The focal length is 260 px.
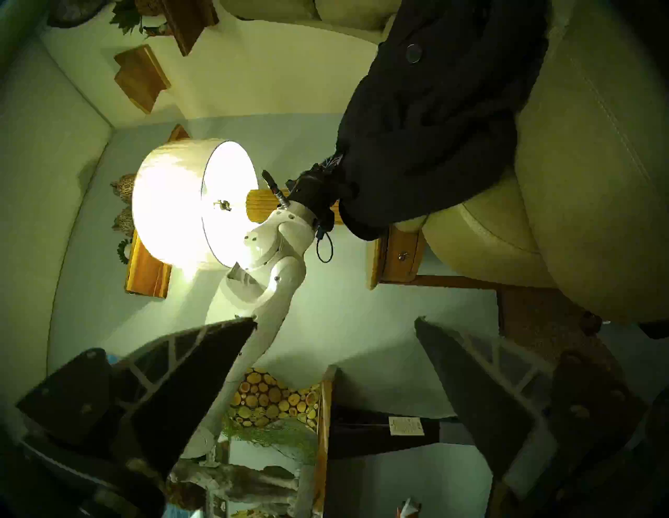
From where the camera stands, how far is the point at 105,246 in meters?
1.290

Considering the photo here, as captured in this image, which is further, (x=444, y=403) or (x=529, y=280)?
(x=444, y=403)

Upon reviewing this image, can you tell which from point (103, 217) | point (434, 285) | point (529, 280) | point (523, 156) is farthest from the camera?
point (103, 217)

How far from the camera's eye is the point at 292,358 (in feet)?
3.546

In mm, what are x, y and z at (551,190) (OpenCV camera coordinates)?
(224, -65, 226)

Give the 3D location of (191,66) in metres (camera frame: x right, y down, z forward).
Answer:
(-0.738, -0.992, 1.163)

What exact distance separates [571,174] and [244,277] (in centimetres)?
41.3

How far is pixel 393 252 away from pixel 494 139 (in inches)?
16.49

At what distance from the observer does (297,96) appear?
53.79 inches

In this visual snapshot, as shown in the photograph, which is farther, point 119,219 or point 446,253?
point 119,219

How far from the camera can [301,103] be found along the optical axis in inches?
55.46

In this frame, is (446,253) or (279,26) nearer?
(446,253)

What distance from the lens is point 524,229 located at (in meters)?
0.280

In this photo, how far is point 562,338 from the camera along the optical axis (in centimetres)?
69.3

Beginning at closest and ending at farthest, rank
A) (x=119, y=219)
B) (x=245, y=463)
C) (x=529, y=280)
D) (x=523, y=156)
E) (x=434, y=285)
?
(x=523, y=156)
(x=529, y=280)
(x=434, y=285)
(x=245, y=463)
(x=119, y=219)

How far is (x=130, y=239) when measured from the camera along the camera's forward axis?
3.666 feet

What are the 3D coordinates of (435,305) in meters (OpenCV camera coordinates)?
(0.466, 0.228, 1.109)

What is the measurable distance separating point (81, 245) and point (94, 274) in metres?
0.252

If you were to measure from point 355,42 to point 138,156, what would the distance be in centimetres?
146.2

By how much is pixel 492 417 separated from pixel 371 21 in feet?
2.373

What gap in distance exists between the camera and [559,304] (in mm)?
731

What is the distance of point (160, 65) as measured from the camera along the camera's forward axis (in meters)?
1.133

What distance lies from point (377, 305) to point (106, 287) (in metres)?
1.438
